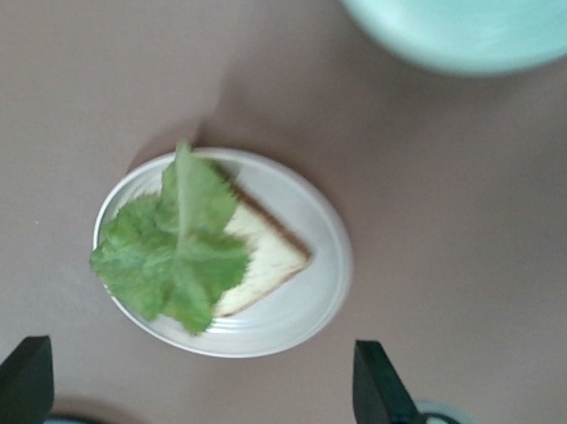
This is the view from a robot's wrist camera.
left shift needed to align gripper with the plate located at (304, 304)?
(A) No
(B) Yes
=> A
What's the camera depth reading for the plate located at (304, 304)?
(A) 12 cm
(B) 23 cm
(C) 43 cm
=> C
